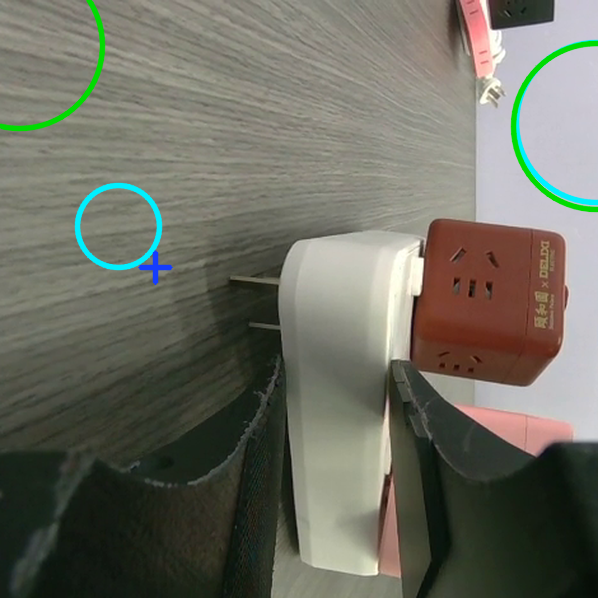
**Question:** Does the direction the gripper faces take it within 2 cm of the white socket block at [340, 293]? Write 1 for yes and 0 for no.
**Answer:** 0

